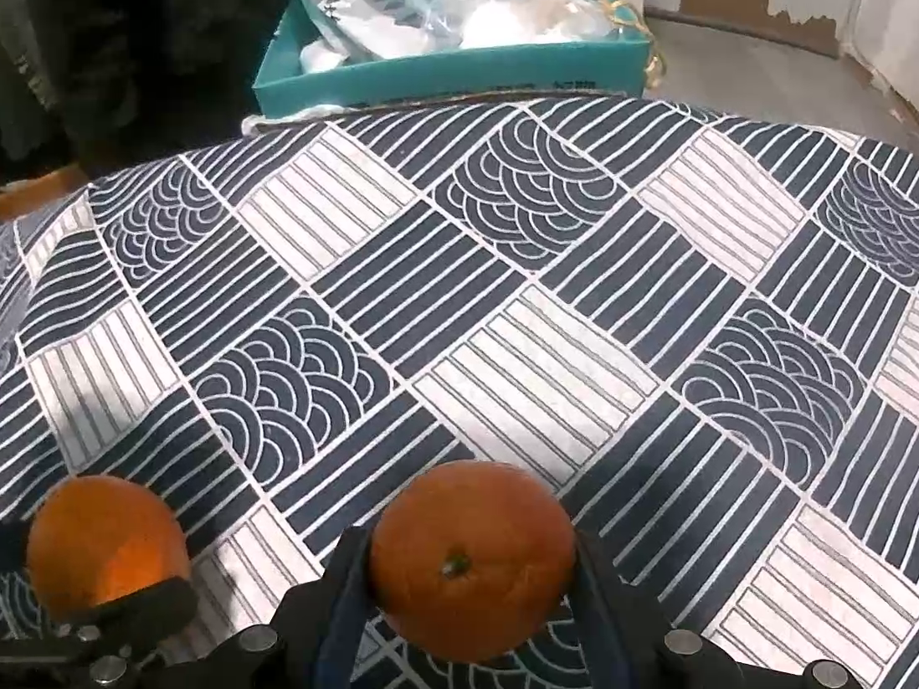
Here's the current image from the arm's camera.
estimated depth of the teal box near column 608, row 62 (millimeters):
355
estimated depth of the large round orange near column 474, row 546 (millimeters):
95
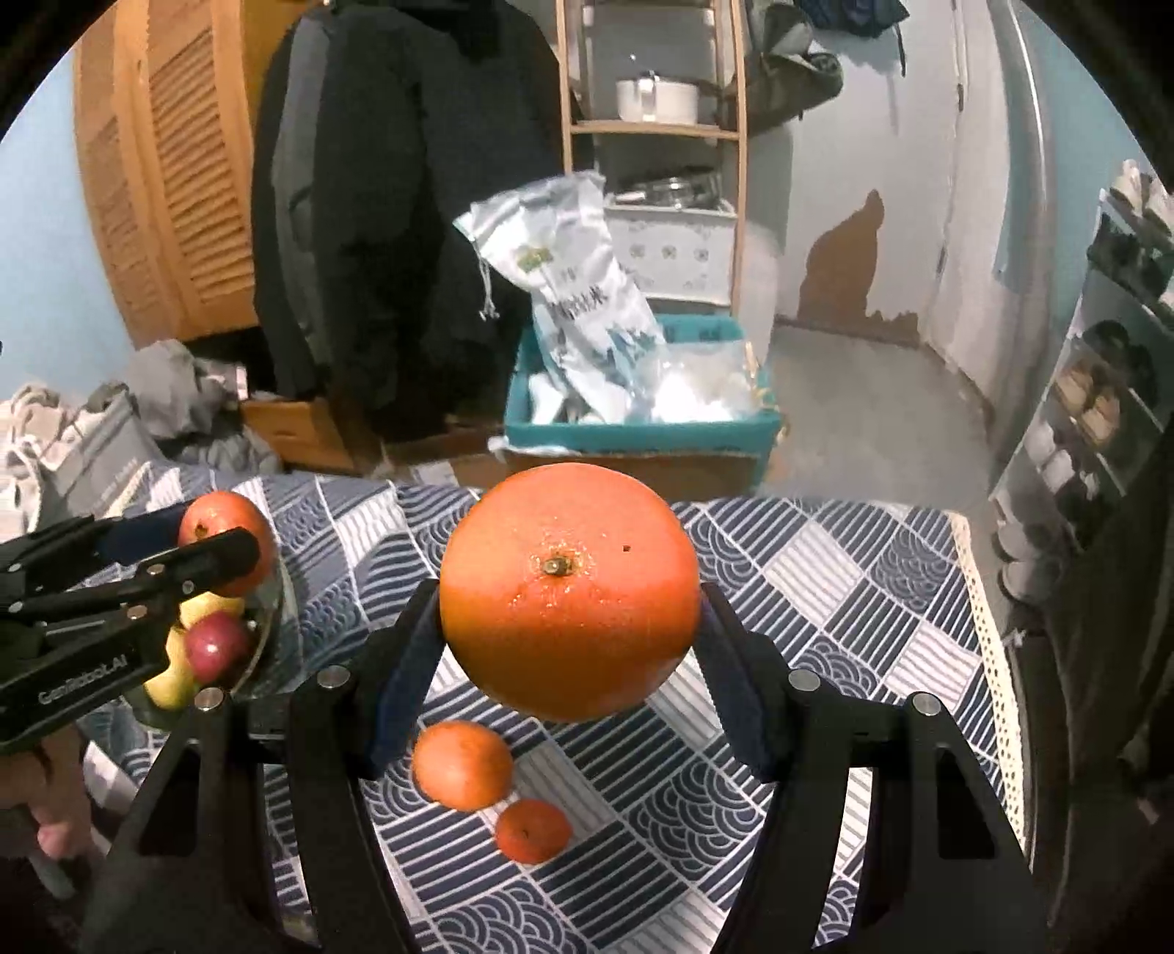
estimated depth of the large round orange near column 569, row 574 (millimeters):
95
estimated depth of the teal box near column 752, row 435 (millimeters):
535
